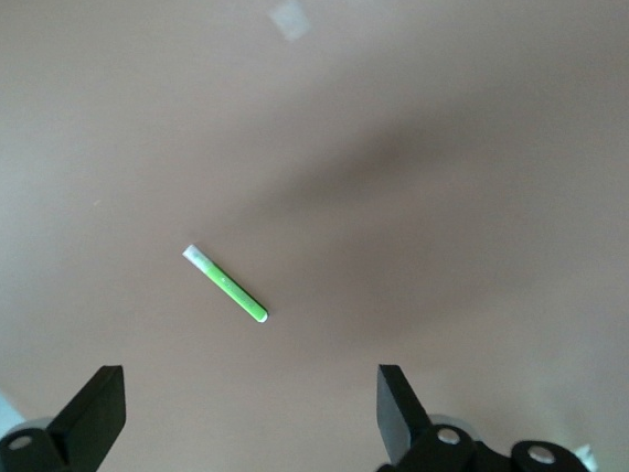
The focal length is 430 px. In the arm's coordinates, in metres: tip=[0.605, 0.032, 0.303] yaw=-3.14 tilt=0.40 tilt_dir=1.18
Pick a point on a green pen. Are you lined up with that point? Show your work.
Green pen: at (217, 276)
Spot straight below the gripper: (315, 144)
Offset right in the picture ≈ -0.111 m
Offset up in the picture ≈ -0.163 m
Picture right, in the arm's axes = (cos(yaw), sin(yaw)) = (cos(-3.14), sin(-3.14)) = (-1.000, -0.002)
Picture up, in the arm's axes = (-sin(yaw), cos(yaw)) = (0.002, -1.000)
Move = offset right · picture right + offset up · picture up = -0.111 · (-1.000, -0.002) + (-0.163) · (0.002, -1.000) = (0.111, 0.163) m
Target = tip + move = (0.605, 0.032) + (0.111, 0.163) = (0.716, 0.195) m
Distance to move = √(0.111² + 0.163²) = 0.197 m
Lined up (within 0.02 m)? 0.197 ≥ 0.02, so no
